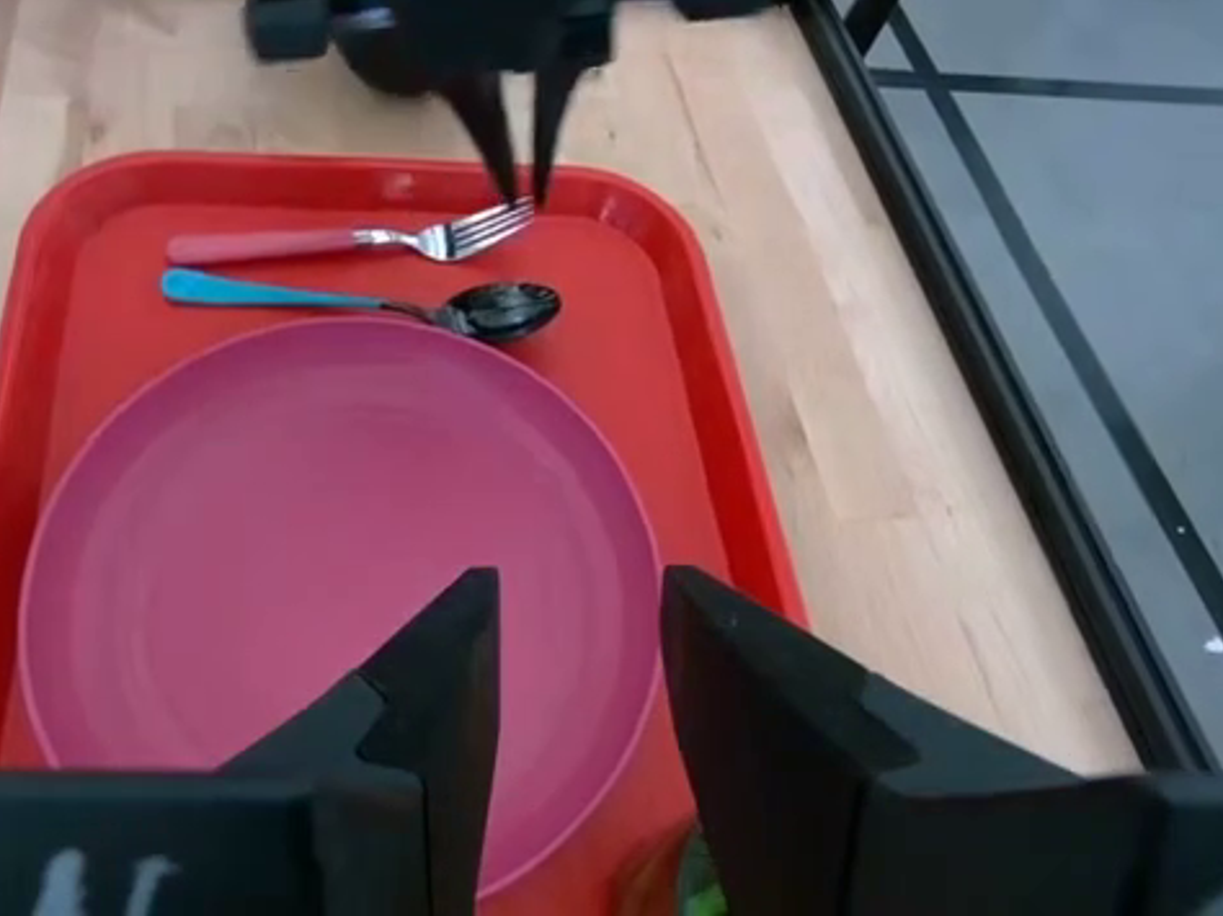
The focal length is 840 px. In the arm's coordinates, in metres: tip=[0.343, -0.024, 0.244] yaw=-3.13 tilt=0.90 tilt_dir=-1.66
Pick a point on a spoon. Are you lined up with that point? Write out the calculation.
Spoon: at (357, 295)
Spot straight below the gripper: (441, 827)
Gap right in the image ≈ -0.054 m
Gap up in the image ≈ 0.254 m
Image right, in the arm's axes = (cos(yaw), sin(yaw)) = (cos(-3.13), sin(-3.13)) = (-1.000, -0.012)
Image up, in the arm's axes = (-sin(yaw), cos(yaw)) = (0.012, -1.000)
Move = gap right × image right + gap up × image up = -0.054 × (-1.000, -0.012) + 0.254 × (0.012, -1.000) = (0.057, -0.253) m
Target = tip + move = (0.343, -0.024) + (0.057, -0.253) = (0.400, -0.277) m
Length of the move = √(0.057² + (-0.253)²) = 0.259 m
Lined up (within 0.02 m)? 0.259 ≥ 0.02, so no
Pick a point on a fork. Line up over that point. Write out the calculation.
Fork: at (344, 241)
Spot straight below the gripper: (441, 827)
Gap right in the image ≈ -0.064 m
Gap up in the image ≈ 0.283 m
Image right, in the arm's axes = (cos(yaw), sin(yaw)) = (cos(-3.13), sin(-3.13)) = (-1.000, -0.012)
Image up, in the arm's axes = (-sin(yaw), cos(yaw)) = (0.012, -1.000)
Move = gap right × image right + gap up × image up = -0.064 × (-1.000, -0.012) + 0.283 × (0.012, -1.000) = (0.067, -0.282) m
Target = tip + move = (0.343, -0.024) + (0.067, -0.282) = (0.410, -0.306) m
Length of the move = √(0.067² + (-0.282)²) = 0.290 m
Lined up before moving (within 0.02 m)? 0.290 ≥ 0.02, so no
